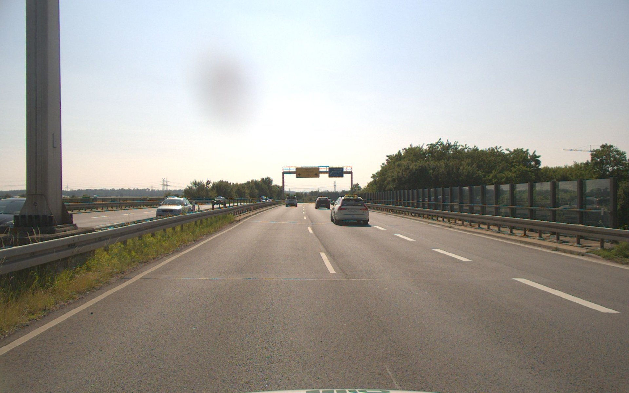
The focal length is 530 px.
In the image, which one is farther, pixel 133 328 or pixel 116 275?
pixel 116 275

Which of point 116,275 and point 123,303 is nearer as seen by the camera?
point 123,303

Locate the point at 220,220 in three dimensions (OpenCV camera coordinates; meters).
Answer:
(-4.78, 1.27, 25.49)

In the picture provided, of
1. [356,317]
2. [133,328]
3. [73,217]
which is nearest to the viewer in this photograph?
[133,328]

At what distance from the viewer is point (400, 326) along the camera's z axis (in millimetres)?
6259

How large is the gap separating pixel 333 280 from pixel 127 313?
157 inches

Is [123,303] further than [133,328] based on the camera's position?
Yes

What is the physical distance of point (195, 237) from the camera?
17.8m

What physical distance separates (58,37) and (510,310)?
849 centimetres

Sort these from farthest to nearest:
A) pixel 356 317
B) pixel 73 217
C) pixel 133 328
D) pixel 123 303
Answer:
pixel 73 217, pixel 123 303, pixel 356 317, pixel 133 328

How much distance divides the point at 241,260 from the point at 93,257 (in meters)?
3.56

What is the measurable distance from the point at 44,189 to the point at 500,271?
8.85 m

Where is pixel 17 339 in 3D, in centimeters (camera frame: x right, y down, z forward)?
(-321, 148, 561)

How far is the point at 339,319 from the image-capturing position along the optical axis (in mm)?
6617

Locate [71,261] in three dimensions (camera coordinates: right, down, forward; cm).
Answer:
(-412, 108, 878)

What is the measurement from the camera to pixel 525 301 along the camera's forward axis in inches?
316

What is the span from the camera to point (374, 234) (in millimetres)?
21695

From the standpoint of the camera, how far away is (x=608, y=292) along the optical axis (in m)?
9.02

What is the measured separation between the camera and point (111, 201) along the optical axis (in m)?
55.5

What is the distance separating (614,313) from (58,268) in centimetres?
819

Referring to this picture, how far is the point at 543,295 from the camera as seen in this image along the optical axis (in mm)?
8409

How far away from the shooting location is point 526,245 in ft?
58.9

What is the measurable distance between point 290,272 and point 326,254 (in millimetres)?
3458
